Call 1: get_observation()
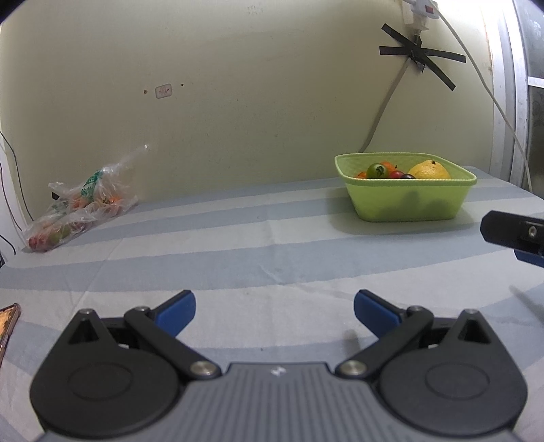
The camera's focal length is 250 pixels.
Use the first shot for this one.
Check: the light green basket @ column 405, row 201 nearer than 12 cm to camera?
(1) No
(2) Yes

(1) No

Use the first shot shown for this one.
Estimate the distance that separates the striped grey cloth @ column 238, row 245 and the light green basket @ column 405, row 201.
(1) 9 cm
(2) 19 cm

(2) 19 cm

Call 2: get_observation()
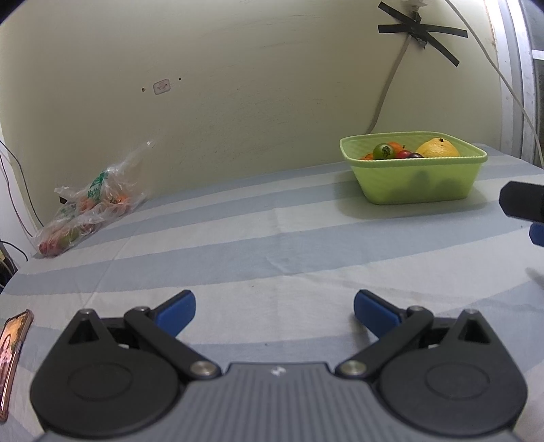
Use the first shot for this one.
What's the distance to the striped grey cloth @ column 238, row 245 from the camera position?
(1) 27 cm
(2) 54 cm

(1) 27 cm

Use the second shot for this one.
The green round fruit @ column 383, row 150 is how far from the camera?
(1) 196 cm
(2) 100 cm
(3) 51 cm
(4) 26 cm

(4) 26 cm

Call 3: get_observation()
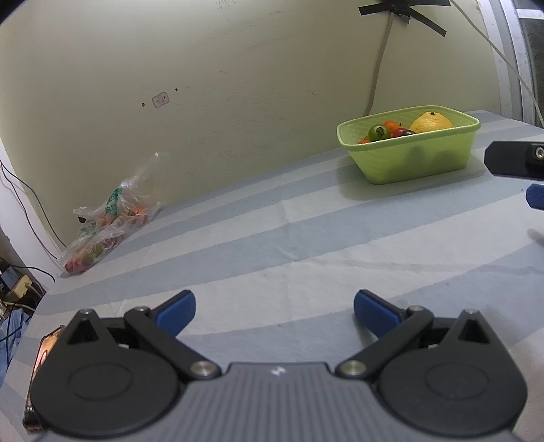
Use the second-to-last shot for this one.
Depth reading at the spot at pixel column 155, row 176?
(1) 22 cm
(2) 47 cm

(2) 47 cm

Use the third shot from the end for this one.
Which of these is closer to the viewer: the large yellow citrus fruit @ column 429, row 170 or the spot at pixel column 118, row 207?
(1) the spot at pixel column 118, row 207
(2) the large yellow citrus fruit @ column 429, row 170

(2) the large yellow citrus fruit @ column 429, row 170

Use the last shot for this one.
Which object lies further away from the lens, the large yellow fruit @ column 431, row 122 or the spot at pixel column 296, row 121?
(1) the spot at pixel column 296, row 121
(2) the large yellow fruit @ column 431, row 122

(1) the spot at pixel column 296, row 121

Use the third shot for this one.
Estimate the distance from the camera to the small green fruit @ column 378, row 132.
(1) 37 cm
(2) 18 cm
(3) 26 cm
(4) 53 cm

(3) 26 cm

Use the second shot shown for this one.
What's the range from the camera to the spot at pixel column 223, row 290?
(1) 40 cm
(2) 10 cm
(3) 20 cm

(3) 20 cm

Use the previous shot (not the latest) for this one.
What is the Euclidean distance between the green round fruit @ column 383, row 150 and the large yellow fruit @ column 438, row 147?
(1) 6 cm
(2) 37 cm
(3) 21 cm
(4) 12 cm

(1) 6 cm

